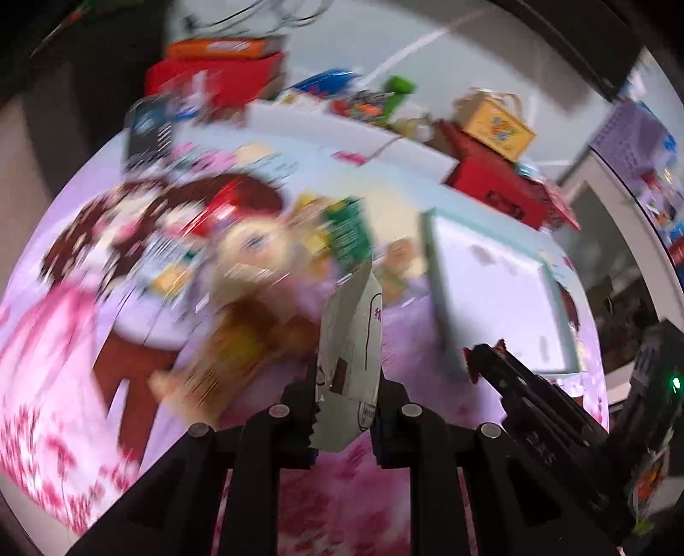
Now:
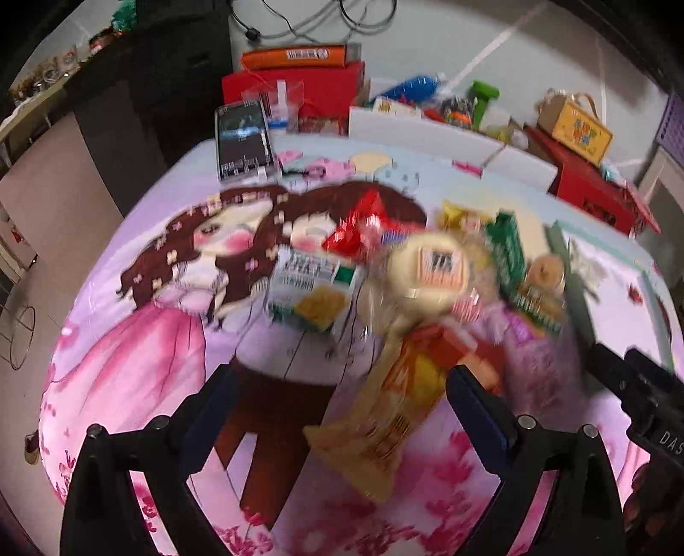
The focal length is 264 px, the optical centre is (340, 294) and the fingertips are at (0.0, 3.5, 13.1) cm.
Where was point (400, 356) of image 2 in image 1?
[224, 323]
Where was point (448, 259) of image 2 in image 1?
[260, 242]
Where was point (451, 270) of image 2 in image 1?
[261, 252]
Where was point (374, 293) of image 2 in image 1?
[210, 270]
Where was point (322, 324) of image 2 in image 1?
[171, 295]
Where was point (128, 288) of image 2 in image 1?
[46, 271]
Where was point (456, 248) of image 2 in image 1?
[275, 232]
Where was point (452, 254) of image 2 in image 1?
[265, 237]
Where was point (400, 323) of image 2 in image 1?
[226, 295]
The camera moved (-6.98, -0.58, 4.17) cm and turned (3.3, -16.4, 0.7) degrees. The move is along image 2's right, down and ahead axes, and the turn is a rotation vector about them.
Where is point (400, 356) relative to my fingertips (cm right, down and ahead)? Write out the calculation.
Match in image 1: (224, 323)
Lens distortion: too large to triangulate
Depth by eye ≈ 16.2 cm
Right of the camera ≈ 3.8 cm
Down from the camera ≈ 3.9 cm
From the fingertips = (right, down, depth) - fingertips = (3.8, 3.9, 16.2) - (0.0, 3.5, 13.1) = (3.8, 0.4, 3.1) cm
Is that point where the fingertips would close? no
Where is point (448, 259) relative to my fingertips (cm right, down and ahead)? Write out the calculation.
Match in image 1: (260, 242)
Lens distortion: too large to triangulate
Depth by eye ≈ 15.3 cm
Right of the camera ≈ 6.7 cm
Down from the camera ≈ -2.2 cm
From the fingertips = (right, down, depth) - fingertips = (6.7, -2.2, 15.3) - (0.0, 3.5, 13.1) = (6.7, -5.7, 2.2) cm
Is that point where the fingertips would close? no
